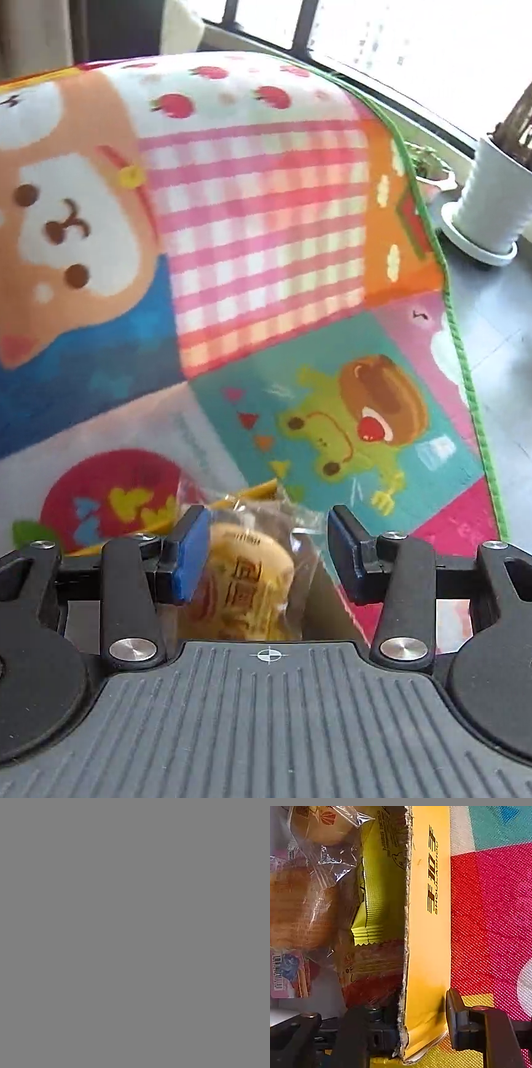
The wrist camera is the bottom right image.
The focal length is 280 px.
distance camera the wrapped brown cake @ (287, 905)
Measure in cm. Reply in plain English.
In this image, the depth of the wrapped brown cake @ (287, 905) is roughly 15.4 centimetres.

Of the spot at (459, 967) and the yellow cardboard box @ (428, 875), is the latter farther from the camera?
no

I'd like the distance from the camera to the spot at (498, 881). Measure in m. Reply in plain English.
The estimated depth of the spot at (498, 881) from the camera is 0.183 metres.

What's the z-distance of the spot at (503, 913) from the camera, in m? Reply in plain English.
Along the camera's viewing axis, the spot at (503, 913) is 0.180 metres out.

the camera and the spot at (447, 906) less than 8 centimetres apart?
no

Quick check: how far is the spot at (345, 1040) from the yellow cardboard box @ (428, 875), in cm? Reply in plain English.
Going straight from the spot at (345, 1040) to the yellow cardboard box @ (428, 875) covers 8.4 centimetres.

